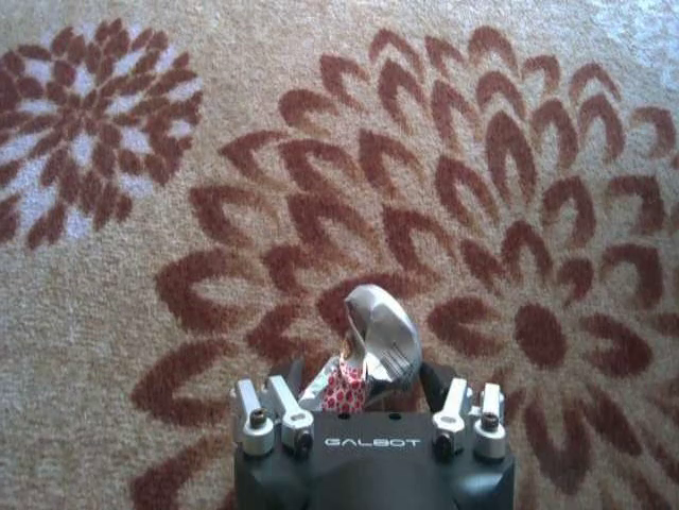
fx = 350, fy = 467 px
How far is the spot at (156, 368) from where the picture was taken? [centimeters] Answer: The depth is 22.7 cm.
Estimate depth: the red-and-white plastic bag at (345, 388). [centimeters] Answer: 19.7 cm.
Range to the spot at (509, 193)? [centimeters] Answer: Depth: 31.0 cm.
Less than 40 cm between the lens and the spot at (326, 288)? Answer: yes
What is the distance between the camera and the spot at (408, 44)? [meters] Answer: Roughly 0.384 m.
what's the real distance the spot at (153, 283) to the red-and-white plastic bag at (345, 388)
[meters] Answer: Estimated: 0.155 m.
